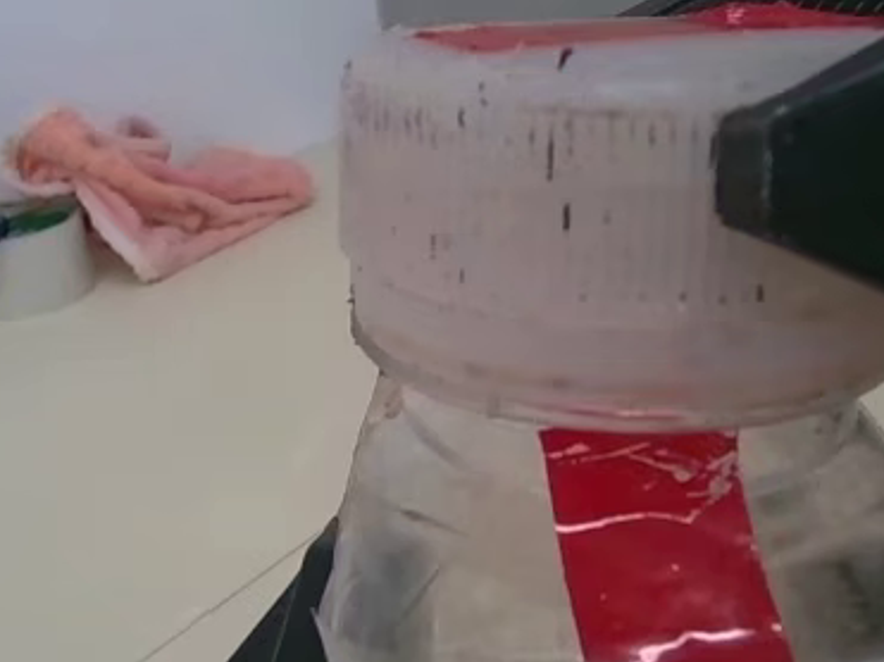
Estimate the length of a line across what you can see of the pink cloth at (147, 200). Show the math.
Actual size ≈ 14.4 cm
Endpoints: (7, 163), (255, 230)
Apparent size = √((255 − 7)² + (230 − 163)²) = 257 px
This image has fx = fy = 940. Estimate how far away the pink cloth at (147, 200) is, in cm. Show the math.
Depth = focal length × actual size ÷ apparent size = 940 × 14.4 ÷ 257 = 52.7 cm
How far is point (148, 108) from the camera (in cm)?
64.0
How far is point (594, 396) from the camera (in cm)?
5.7
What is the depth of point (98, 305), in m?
0.515
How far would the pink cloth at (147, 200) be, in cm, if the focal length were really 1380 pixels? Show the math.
Depth = focal length × actual size ÷ apparent size = 1380 × 14.4 ÷ 257 = 77.3 cm
